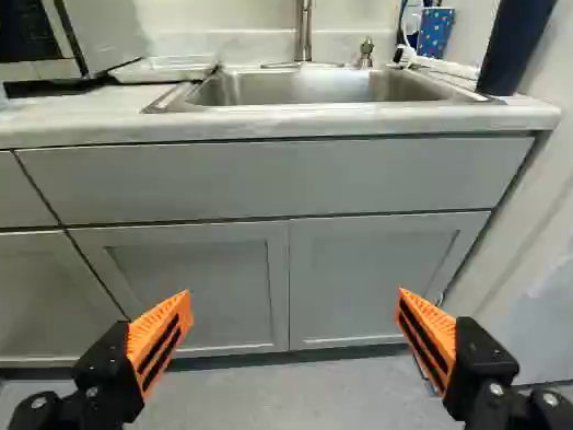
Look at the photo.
Need depth of the sink at (x=313, y=89) from the camera. Don't guess: give n/a if it isn't shown.

84 cm or so.

What depth would a depth sensor at the camera report for the faucet at (x=306, y=14)? Don't guess: give n/a if it isn't shown.

Close to 77 cm.

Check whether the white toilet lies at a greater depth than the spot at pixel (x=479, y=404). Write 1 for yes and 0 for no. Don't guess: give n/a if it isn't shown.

n/a

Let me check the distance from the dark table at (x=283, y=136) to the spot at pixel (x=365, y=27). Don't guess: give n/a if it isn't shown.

n/a

